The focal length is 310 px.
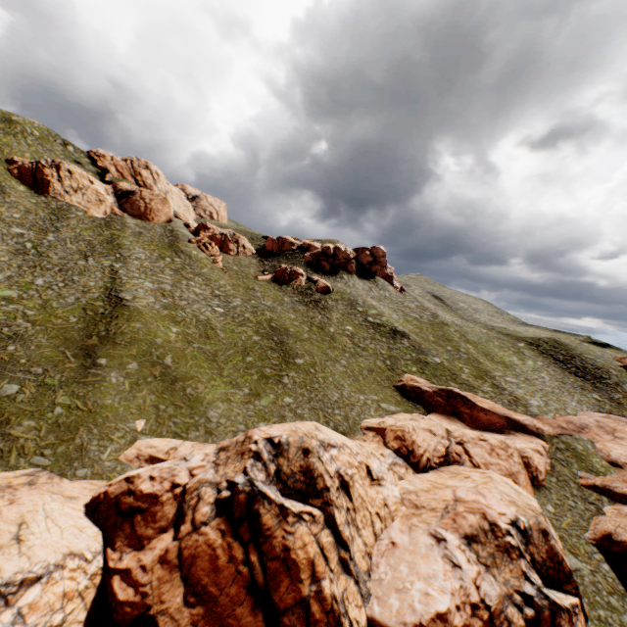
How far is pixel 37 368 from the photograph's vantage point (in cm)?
2742

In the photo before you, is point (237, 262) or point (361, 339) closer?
point (361, 339)

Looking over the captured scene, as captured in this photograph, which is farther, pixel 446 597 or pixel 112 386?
pixel 112 386

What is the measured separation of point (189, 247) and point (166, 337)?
2665 centimetres

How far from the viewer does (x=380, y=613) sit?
17078 mm

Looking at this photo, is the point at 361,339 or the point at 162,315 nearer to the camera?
the point at 162,315

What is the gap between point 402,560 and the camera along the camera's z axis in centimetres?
1972

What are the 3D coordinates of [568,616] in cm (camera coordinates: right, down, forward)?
(1489, 1770, 1830)

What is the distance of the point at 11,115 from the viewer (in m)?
63.5

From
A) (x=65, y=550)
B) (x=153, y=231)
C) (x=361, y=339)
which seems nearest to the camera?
(x=65, y=550)

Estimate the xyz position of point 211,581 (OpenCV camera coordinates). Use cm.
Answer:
(-519, 1358, 1589)

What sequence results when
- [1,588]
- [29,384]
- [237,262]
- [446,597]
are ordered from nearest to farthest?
[1,588] < [446,597] < [29,384] < [237,262]

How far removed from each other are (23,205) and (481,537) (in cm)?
6772

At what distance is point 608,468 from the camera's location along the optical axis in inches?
1380

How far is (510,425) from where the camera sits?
123 ft

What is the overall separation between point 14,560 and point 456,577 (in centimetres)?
2164

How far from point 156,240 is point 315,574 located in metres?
53.3

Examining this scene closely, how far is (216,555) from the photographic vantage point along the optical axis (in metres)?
16.3

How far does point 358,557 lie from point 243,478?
8640 millimetres

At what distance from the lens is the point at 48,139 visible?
2628 inches

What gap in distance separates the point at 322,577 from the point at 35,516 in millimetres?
14803

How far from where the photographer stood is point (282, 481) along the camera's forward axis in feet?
65.7

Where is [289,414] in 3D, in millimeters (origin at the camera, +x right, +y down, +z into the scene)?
(-2413, 10193, 31516)
